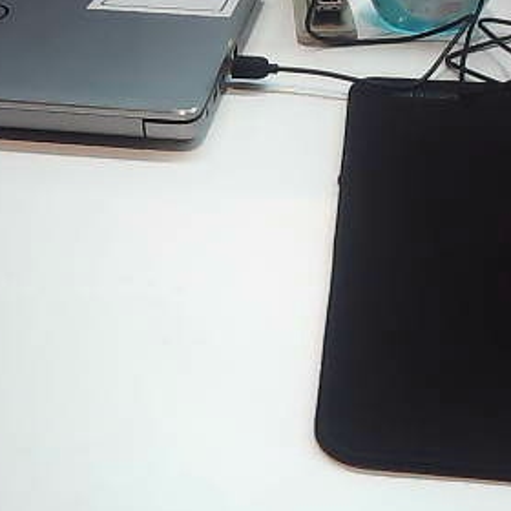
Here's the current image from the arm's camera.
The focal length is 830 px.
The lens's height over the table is 20 cm.
